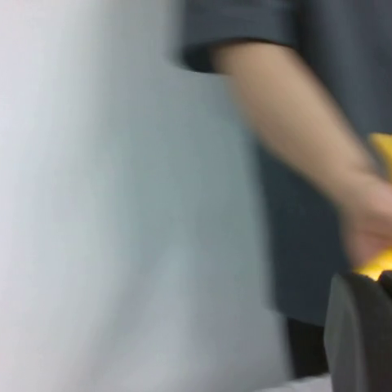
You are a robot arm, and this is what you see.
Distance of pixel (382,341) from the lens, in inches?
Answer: Approximately 3.1 in.
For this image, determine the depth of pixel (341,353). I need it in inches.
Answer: I'd estimate 4.0 in.
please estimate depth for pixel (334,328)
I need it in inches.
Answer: I'd estimate 4.3 in.
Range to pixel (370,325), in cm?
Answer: The camera is 8.3 cm from pixel (370,325).
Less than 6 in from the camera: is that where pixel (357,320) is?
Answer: yes
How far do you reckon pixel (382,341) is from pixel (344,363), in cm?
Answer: Straight line: 2.4 cm.
